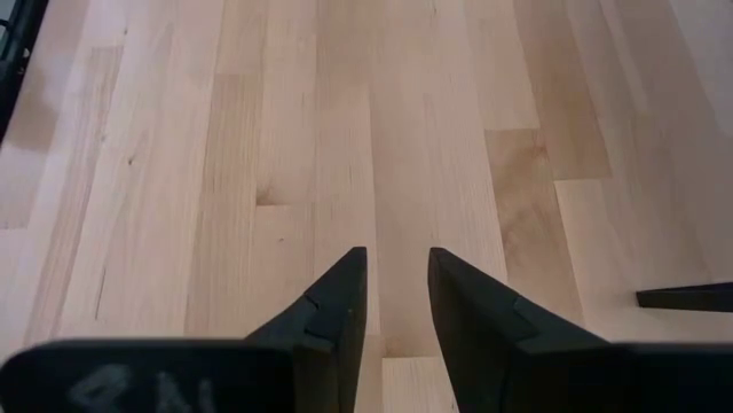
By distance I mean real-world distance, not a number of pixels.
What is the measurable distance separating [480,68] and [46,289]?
395mm

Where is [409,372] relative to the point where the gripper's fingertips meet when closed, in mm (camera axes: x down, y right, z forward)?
(95, 19, 139)

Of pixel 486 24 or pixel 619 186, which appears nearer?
pixel 619 186

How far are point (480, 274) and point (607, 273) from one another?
233mm

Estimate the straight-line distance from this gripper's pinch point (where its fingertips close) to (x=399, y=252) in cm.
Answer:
16.9

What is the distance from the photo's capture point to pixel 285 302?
268 mm

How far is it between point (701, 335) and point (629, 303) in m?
0.05

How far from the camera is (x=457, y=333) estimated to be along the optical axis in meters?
0.08

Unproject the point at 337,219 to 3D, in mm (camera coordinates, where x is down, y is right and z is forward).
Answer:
(12, -22, 287)

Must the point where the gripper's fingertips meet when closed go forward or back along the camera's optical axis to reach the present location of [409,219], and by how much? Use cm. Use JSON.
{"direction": "forward", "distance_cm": 17.5}

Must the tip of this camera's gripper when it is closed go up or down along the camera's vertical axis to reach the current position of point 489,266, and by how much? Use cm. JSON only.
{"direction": "down", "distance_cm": 2.7}

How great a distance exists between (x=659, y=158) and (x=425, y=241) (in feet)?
0.65

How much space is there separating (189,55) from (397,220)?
0.25m

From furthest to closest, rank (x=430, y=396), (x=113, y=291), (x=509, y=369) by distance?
(x=113, y=291) > (x=430, y=396) > (x=509, y=369)

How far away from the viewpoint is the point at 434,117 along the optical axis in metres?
0.31

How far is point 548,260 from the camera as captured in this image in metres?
0.27

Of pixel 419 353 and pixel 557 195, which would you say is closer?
pixel 419 353

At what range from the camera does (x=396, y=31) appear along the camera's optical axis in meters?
0.35

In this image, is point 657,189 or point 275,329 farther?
point 657,189

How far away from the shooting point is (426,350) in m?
0.25

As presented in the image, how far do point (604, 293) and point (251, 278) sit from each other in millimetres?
254

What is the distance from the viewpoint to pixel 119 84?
0.34m

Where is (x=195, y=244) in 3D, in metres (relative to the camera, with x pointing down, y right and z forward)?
(0.032, -0.132, 0.286)

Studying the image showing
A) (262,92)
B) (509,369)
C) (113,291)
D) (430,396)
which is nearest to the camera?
(509,369)

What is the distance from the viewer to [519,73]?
1.065 feet

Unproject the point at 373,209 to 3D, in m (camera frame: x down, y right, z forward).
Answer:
(0.004, 0.007, 0.289)

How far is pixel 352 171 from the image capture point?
300 millimetres
